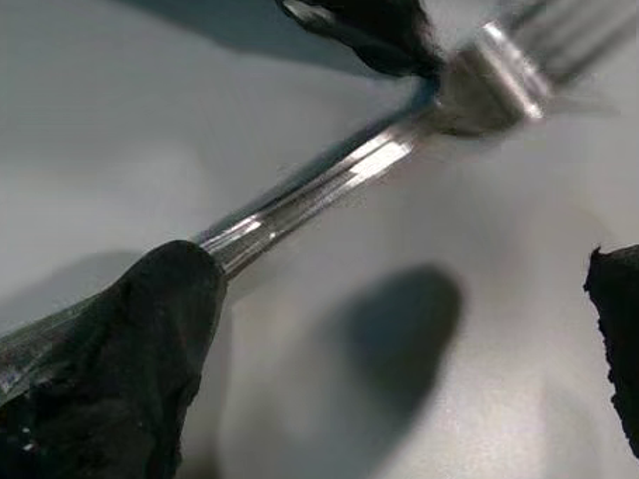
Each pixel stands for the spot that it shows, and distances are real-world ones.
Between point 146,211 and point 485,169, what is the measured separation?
7.4 centimetres

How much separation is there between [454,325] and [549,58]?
69 millimetres

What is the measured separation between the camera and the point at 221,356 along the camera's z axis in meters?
0.112

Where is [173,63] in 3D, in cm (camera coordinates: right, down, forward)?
(-3.1, -3.8, 12.5)

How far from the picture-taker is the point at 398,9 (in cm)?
11.9

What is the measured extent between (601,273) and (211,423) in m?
0.073

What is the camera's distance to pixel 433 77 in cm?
12.8

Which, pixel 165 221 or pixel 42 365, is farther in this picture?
pixel 165 221

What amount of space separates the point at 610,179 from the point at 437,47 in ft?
0.169

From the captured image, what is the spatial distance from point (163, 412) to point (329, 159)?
0.065 metres

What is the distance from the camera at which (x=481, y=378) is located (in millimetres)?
116

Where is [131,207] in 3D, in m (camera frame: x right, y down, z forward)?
(-0.037, -0.006, 0.116)

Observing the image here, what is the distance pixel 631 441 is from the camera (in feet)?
0.274

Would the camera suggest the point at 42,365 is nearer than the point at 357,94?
Yes

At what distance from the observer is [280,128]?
123 mm

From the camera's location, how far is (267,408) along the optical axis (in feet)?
0.359

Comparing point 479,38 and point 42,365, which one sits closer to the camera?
point 42,365

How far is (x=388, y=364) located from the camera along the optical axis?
0.377 ft

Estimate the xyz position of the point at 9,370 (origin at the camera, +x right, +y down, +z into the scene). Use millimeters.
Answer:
(-53, 22, 102)

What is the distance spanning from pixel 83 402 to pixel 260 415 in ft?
0.161

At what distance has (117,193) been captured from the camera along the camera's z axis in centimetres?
11.6
